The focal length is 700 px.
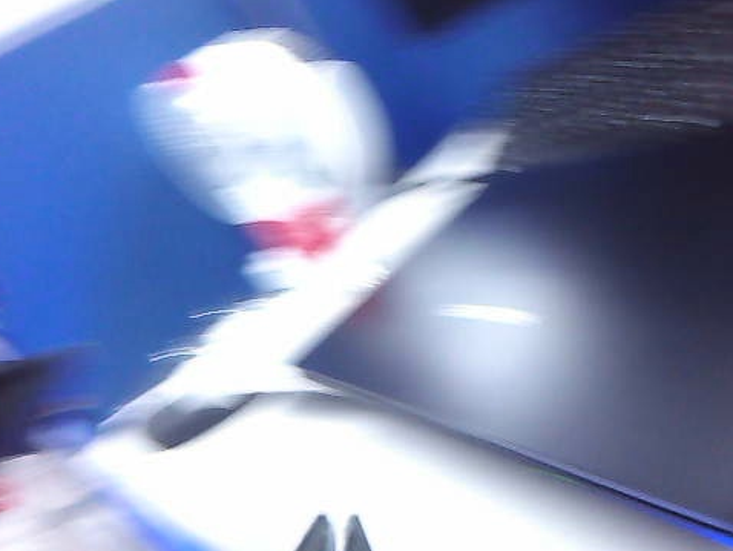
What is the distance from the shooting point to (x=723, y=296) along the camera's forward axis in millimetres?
292

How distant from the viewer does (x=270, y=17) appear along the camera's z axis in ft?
3.256

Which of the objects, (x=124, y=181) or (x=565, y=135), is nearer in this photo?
(x=565, y=135)

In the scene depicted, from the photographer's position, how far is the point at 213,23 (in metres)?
0.940

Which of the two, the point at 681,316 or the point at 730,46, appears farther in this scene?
the point at 730,46

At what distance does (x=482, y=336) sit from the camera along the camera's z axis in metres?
0.389

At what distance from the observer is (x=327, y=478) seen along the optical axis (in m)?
0.485

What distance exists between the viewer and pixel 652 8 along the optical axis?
64.8 centimetres

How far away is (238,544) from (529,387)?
0.852 ft

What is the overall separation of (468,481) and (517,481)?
3.4 cm

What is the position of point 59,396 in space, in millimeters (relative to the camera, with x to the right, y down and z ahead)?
(-181, 71, 425)

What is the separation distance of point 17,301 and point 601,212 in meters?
0.638

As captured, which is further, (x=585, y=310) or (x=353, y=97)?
(x=353, y=97)

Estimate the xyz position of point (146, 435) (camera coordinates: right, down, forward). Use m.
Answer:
(-0.205, 0.149, 0.671)

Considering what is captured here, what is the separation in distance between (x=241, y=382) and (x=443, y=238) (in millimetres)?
217

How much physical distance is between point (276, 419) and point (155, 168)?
41.4cm

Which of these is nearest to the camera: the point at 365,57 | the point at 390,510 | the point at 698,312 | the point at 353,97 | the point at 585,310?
the point at 698,312

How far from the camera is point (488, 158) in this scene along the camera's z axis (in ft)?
2.120

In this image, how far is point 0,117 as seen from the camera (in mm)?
783

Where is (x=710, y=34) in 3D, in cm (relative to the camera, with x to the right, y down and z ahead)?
(24.3, -17.0, 47.8)

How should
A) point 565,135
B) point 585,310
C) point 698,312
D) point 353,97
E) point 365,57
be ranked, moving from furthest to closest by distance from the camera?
point 365,57, point 353,97, point 565,135, point 585,310, point 698,312

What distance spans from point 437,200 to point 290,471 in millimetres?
290

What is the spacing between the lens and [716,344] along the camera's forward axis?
0.271 metres
